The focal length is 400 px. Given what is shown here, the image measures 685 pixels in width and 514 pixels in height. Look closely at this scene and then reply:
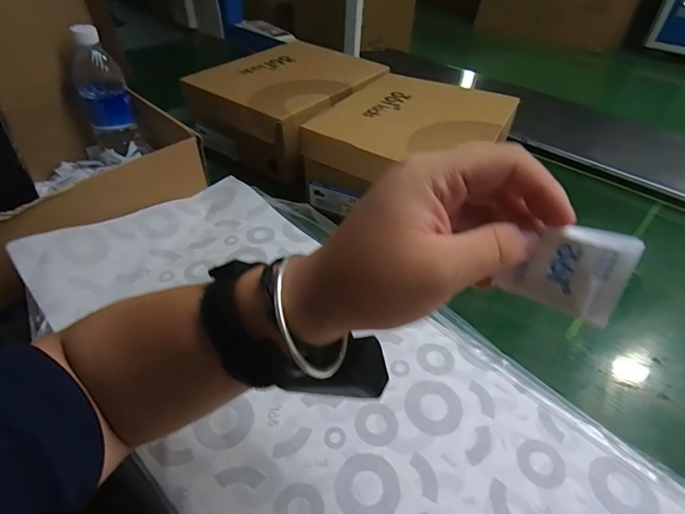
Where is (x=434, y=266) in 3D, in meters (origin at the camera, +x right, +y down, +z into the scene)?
(0.034, 0.004, 0.149)

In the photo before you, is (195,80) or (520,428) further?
(195,80)

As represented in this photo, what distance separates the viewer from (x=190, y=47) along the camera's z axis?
4.246 feet

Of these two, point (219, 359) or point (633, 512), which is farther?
point (633, 512)

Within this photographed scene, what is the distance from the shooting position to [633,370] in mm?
440

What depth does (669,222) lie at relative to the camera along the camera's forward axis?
60.2 cm

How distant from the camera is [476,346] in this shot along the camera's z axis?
0.404 m

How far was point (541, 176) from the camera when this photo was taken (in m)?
0.150

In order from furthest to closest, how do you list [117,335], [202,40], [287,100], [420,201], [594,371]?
[202,40], [287,100], [594,371], [117,335], [420,201]

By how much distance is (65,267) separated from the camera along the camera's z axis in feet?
1.335

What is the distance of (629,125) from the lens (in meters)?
0.781

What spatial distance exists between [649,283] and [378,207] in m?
0.549

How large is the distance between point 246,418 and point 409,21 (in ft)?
7.770

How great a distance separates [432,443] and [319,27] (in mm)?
2366

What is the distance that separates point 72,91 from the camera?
0.543 meters

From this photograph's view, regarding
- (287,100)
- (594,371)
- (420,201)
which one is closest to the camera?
(420,201)

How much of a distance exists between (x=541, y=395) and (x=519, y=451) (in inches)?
2.66

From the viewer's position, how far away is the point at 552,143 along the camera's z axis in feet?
2.526

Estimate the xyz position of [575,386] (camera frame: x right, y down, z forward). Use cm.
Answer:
(24.9, 13.9, 42.6)

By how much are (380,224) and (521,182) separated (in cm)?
5.6

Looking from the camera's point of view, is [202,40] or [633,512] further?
[202,40]

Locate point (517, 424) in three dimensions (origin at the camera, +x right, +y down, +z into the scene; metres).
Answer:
(0.148, 0.142, 0.337)

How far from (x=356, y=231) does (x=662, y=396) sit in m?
0.438
